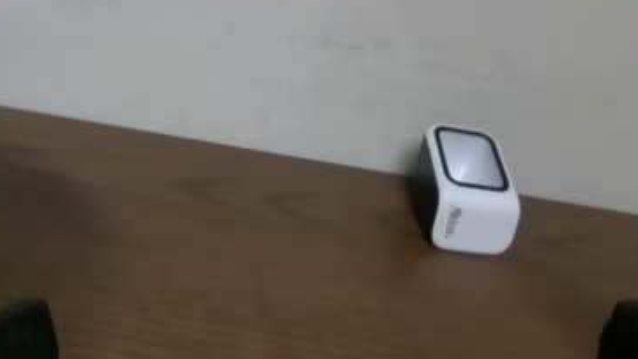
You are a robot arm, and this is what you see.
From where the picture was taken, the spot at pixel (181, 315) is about 16 inches away.
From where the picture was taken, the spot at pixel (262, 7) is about 23 inches away.
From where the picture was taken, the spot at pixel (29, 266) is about 17 inches away.
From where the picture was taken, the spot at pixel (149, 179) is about 22 inches away.
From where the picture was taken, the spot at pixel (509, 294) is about 21 inches away.
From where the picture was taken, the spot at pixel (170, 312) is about 17 inches away.
